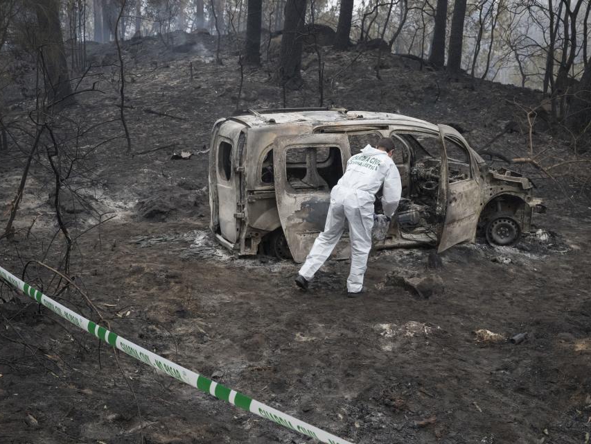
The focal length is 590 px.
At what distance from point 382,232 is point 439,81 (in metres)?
11.9

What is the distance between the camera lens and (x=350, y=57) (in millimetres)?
19449

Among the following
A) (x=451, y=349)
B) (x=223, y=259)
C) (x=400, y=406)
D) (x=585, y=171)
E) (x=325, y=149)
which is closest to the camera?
(x=400, y=406)

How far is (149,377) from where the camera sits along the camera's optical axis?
447 centimetres

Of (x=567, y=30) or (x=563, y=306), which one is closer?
(x=563, y=306)

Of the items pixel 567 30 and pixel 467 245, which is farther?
pixel 567 30

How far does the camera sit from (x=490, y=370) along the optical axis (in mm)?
4823

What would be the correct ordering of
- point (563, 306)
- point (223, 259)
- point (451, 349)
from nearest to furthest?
point (451, 349) → point (563, 306) → point (223, 259)

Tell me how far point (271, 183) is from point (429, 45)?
53.1 meters

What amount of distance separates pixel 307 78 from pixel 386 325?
13560 mm

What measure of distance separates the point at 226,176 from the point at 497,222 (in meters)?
3.77

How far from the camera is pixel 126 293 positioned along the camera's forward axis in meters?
6.23

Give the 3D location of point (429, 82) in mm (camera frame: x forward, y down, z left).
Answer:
(17588, -4105, -3971)

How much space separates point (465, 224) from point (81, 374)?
17.2ft

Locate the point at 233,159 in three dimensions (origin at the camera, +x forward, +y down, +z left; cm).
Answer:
(705, -74, 73)

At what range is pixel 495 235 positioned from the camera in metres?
8.24

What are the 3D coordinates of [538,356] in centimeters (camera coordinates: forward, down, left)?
(498, 112, -203)

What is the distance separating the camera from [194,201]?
10.2 meters

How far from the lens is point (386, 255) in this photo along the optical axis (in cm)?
773

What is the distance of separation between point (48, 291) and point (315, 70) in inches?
580

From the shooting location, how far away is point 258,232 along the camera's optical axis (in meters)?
7.26

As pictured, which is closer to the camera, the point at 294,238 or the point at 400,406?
the point at 400,406

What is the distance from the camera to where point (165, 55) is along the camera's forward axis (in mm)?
25652
